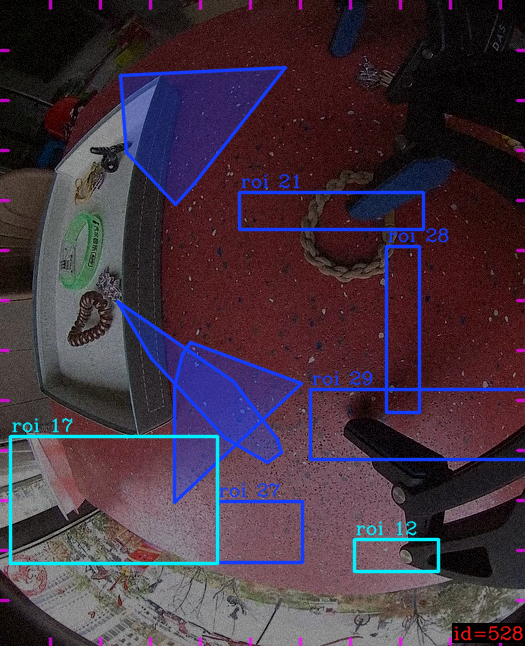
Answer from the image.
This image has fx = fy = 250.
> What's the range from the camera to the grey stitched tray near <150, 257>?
about 14.1 centimetres
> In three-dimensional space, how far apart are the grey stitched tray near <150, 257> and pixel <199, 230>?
about 3.7 centimetres
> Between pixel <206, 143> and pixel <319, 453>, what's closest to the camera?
pixel <319, 453>
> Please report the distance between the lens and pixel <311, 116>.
about 11.8 centimetres
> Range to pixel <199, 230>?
about 14.3 centimetres
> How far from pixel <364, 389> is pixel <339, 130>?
about 14.7 centimetres
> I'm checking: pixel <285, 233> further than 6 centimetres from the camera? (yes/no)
yes
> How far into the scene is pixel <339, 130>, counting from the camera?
about 11.3 centimetres
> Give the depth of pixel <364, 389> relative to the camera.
about 11.4 centimetres
